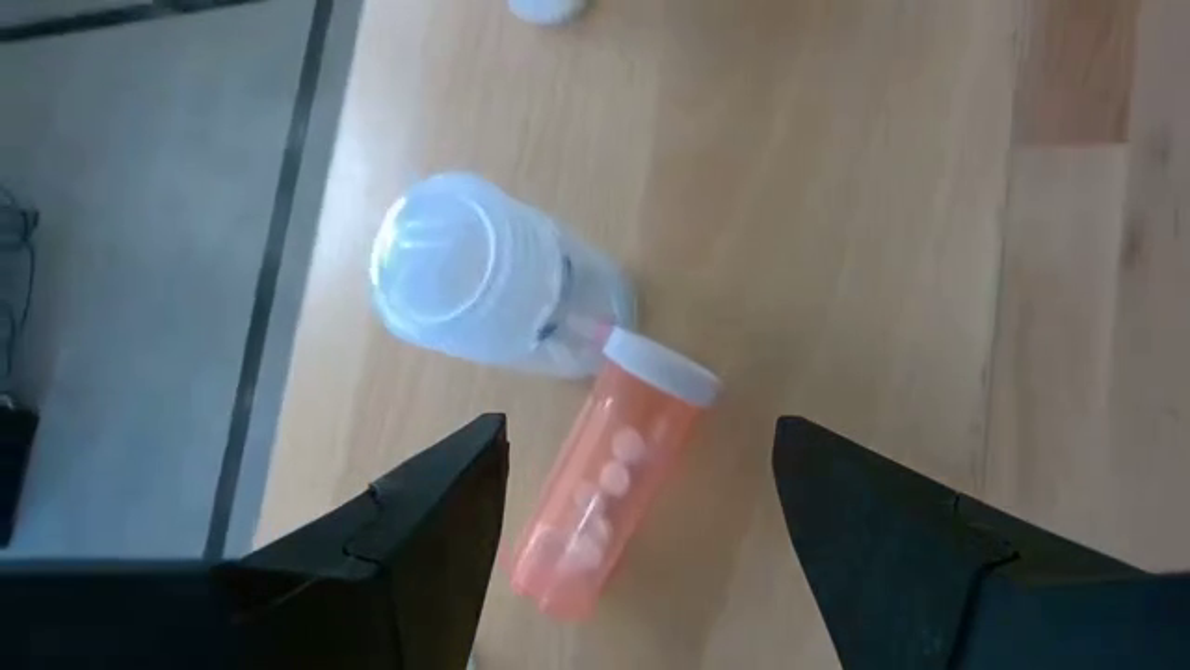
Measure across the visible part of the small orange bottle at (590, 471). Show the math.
Real size ≈ 2.4 cm
Opposite edges: (559, 456), (649, 501)
Size in pixels = √((649 − 559)² + (501 − 456)²) = 101 px
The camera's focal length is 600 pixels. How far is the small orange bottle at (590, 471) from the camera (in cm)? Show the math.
Depth = focal length × real size / size in pixels = 600 × 2.4 / 101 = 14.3 cm
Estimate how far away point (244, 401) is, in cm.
163.2
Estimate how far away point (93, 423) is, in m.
1.882
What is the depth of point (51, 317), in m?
2.033
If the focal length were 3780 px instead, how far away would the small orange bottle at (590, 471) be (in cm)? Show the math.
Depth = focal length × real size / size in pixels = 3780 × 2.4 / 101 = 89.8 cm
